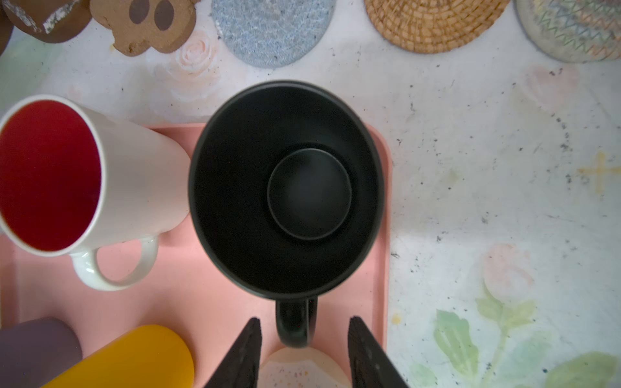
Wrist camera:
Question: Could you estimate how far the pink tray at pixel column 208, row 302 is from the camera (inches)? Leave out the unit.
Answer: 7.8

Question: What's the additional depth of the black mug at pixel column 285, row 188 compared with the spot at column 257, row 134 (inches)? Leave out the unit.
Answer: 2.3

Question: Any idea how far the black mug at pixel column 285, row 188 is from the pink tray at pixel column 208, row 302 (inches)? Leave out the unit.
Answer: 4.8

